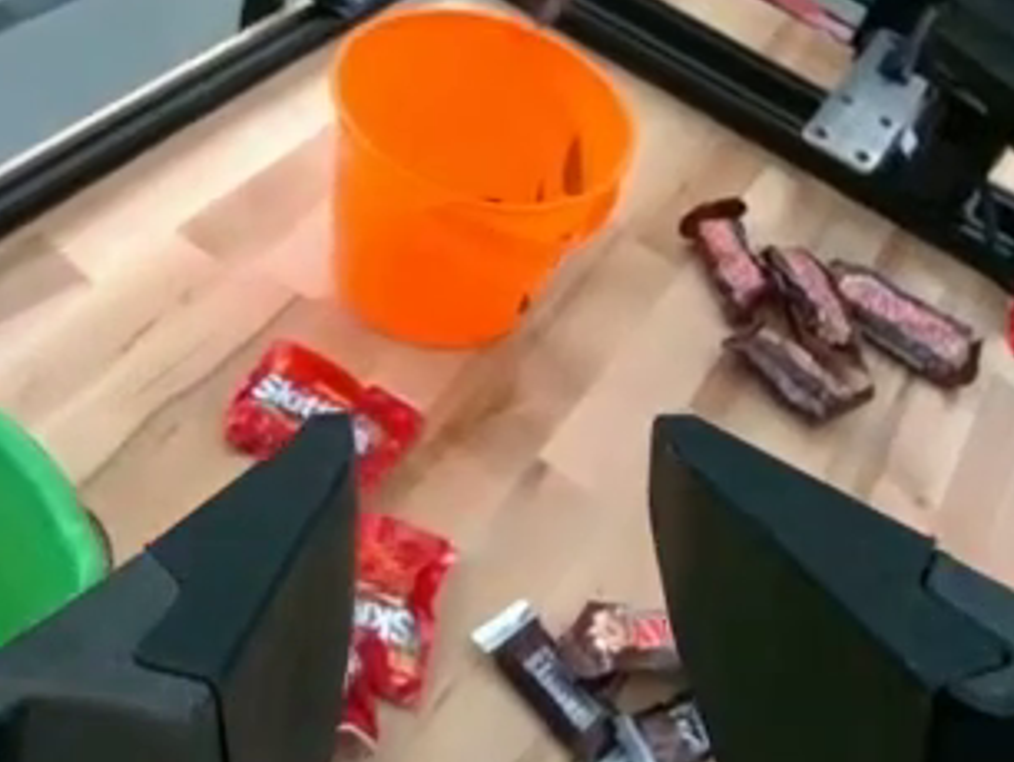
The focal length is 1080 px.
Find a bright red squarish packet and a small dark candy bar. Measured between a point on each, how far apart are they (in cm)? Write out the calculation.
Bright red squarish packet: at (405, 558), depth ≈ 45.1 cm
Small dark candy bar: at (906, 326), depth ≈ 60.4 cm
Offset in the image plane ≈ 29.6 cm
Depth offset = 60.4 - 45.1 = 15.3 cm
Distance = √(offset in the image plane² + depth offset²) = √(29.6² + 15.3²) = 33.3 cm
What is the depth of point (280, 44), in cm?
67.6
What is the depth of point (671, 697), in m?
0.44
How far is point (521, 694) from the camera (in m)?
0.43
